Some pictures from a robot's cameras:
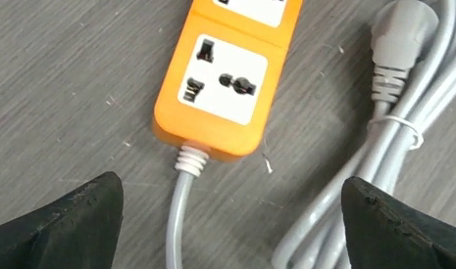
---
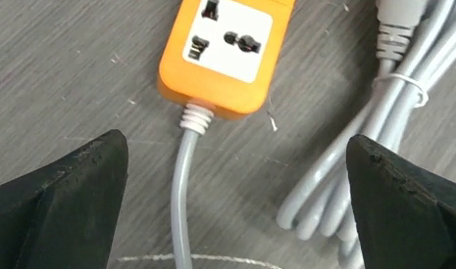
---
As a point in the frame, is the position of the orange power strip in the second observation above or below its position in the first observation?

Above

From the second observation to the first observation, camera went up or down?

Up

